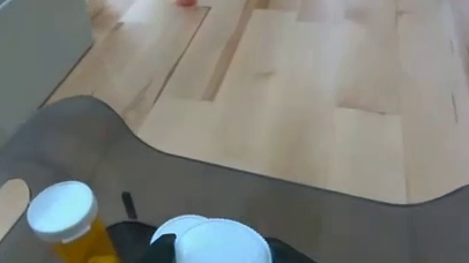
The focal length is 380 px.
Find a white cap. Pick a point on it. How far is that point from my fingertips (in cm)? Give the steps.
Where the fingertips would meet: pixel (221, 252), depth ≈ 11.0 cm
White cap: pixel (64, 208), depth ≈ 14.6 cm
Forward = object depth - fingertip depth = 14.6 - 11.0 = 3.6 cm
Right of the fingertips ≈ -5.8 cm
Down from the fingertips ≈ -1.1 cm
Straight-line distance = √(forward² + right² + down²) = √(3.6² + (-5.8)² + (-1.1)²) = 6.9 cm
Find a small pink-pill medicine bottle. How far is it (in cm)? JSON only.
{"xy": [223, 252], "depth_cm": 9.8}
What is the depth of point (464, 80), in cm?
27.7
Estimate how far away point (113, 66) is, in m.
0.330
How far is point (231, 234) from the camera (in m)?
0.104
